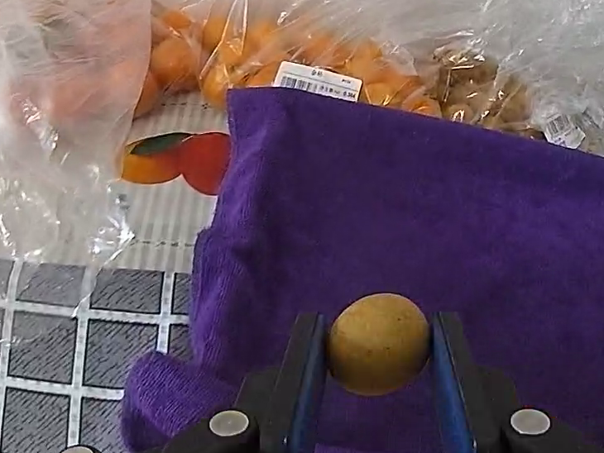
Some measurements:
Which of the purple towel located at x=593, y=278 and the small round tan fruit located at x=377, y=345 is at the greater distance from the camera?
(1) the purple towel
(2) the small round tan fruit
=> (1) the purple towel
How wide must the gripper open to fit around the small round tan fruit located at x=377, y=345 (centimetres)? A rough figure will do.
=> 2 cm
